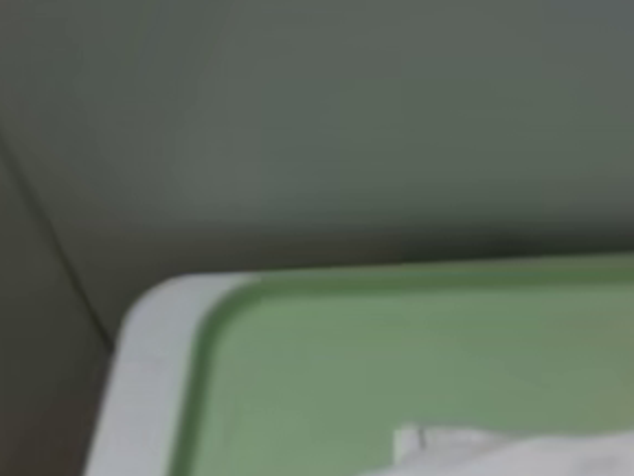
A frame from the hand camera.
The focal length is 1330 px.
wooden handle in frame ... no
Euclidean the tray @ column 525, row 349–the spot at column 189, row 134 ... 16.0 centimeters
